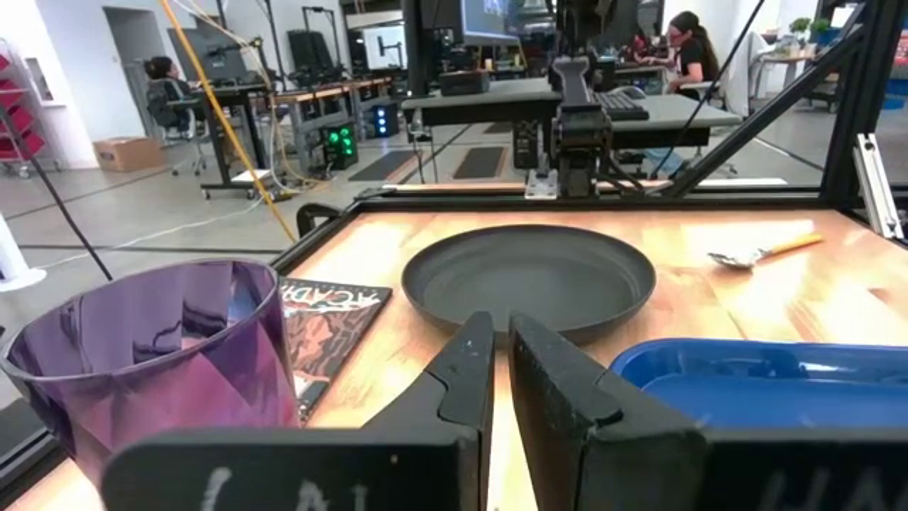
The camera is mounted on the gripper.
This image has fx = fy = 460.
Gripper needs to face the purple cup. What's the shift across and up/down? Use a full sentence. To aim the arm at the purple cup, jog it 4.5 inches left and 1.1 inches down.
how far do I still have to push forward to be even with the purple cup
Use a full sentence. Projected onto the approach axis, the distance from the fingertips to the purple cup comes to 1.1 inches.
